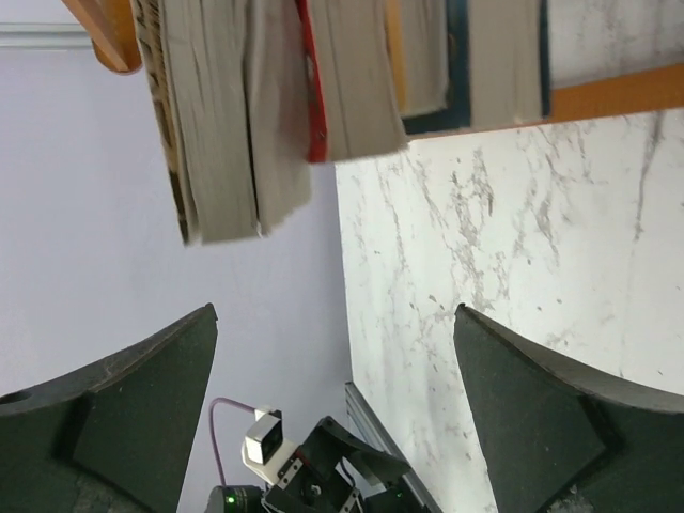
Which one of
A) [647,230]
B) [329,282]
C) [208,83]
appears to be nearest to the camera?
[208,83]

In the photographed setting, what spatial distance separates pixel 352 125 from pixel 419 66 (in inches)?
0.82

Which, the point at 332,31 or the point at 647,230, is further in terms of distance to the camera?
the point at 647,230

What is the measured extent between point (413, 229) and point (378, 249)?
122 mm

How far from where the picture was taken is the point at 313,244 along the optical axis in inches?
33.61

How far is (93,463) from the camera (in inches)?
2.96

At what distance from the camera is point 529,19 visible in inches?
3.80

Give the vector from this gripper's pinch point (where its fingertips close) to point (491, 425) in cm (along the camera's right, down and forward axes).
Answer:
(4.3, 2.6, -3.5)

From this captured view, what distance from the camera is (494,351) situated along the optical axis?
0.111 metres

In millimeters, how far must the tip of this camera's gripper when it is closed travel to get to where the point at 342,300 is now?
761

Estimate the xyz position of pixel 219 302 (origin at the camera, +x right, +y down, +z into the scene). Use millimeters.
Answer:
(-237, 90, 823)

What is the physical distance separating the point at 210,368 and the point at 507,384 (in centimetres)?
9.5

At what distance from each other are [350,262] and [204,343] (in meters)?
0.645

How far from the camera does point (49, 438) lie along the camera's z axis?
0.210ft

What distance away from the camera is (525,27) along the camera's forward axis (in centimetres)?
9.6

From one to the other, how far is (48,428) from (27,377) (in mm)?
875

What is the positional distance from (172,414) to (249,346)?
0.782 meters

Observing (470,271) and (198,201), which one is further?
(470,271)

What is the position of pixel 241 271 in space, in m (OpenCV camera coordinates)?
(-0.195, 0.029, 0.822)

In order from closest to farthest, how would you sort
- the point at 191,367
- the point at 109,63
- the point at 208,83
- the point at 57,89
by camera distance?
the point at 208,83
the point at 191,367
the point at 109,63
the point at 57,89

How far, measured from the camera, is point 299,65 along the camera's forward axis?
3.98 inches

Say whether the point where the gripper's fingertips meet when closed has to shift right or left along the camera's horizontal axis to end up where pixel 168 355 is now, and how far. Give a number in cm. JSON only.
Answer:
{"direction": "left", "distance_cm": 4.2}

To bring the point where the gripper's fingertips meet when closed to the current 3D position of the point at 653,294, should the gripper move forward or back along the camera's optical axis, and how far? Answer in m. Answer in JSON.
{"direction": "forward", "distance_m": 0.092}

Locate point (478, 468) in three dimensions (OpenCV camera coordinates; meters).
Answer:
(0.153, 0.234, 0.459)

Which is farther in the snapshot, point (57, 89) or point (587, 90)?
point (57, 89)

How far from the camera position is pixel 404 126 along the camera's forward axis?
0.111m

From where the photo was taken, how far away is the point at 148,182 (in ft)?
2.402
